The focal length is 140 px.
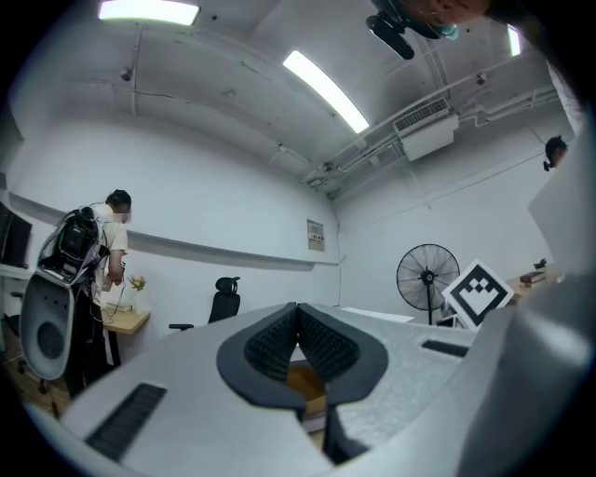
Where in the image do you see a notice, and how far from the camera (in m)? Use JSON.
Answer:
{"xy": [317, 235], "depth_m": 2.584}

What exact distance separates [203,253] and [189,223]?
0.374 meters

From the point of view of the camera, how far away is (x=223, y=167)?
1650mm

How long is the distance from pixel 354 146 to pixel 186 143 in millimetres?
2562

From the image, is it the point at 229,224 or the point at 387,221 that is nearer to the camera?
the point at 229,224

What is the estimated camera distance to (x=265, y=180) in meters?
2.085

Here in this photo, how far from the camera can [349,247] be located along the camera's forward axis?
2.730m

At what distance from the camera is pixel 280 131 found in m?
1.878

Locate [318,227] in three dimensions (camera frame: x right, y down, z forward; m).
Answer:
(0.370, -0.168, 2.645)

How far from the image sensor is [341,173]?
256.1cm

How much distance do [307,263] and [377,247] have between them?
126.9 cm

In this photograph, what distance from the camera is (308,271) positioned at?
2384 mm

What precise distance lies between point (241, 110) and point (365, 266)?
319.8 centimetres

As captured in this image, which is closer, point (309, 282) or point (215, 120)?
point (215, 120)

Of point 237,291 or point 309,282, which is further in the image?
point 309,282

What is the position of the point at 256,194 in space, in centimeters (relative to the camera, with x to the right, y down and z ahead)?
(-60.1, -60.6, 191.3)

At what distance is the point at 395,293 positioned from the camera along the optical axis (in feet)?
6.135

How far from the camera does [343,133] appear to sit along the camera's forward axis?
1913 mm
